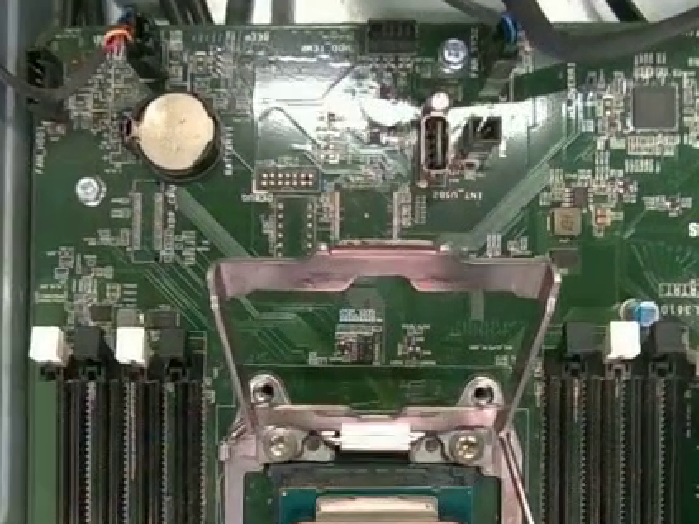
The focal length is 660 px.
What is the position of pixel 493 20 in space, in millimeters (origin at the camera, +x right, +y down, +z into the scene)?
(35, -59, 166)

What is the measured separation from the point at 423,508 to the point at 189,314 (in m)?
0.077

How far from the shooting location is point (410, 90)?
175 mm

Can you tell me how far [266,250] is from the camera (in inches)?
6.77

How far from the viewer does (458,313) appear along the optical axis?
169 mm

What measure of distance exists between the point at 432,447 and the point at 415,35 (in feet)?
0.347

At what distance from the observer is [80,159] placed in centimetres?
17.5

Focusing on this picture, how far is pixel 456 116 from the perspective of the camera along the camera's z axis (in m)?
0.173

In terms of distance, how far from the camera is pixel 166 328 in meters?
0.155

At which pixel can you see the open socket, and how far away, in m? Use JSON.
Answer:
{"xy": [359, 488], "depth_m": 0.148}

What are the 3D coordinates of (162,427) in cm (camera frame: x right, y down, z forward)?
(-4.8, 4.3, 16.6)

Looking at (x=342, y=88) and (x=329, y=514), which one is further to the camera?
(x=342, y=88)

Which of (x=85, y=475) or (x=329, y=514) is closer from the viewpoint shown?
(x=329, y=514)

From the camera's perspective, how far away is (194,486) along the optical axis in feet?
0.540

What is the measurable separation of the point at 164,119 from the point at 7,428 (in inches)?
3.49

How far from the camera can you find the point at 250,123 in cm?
17.5

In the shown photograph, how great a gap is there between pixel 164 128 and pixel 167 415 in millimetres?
74
